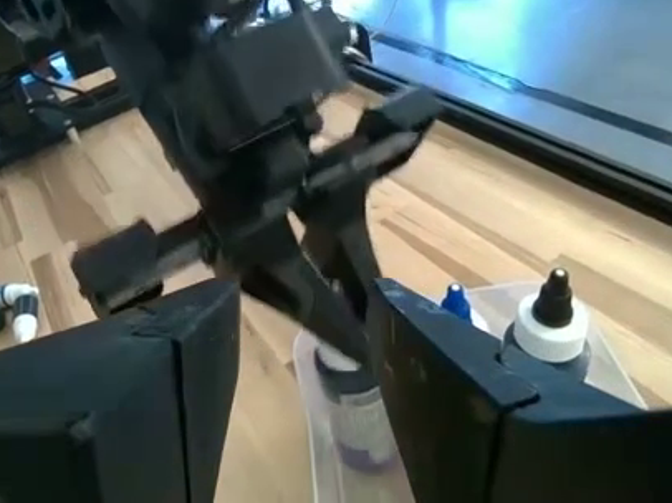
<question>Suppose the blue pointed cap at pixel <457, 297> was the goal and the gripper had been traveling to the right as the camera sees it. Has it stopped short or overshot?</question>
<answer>Stopped short</answer>
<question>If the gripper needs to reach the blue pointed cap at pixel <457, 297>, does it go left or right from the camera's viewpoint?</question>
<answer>Right</answer>
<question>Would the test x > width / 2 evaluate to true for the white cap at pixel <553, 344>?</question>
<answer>Yes</answer>
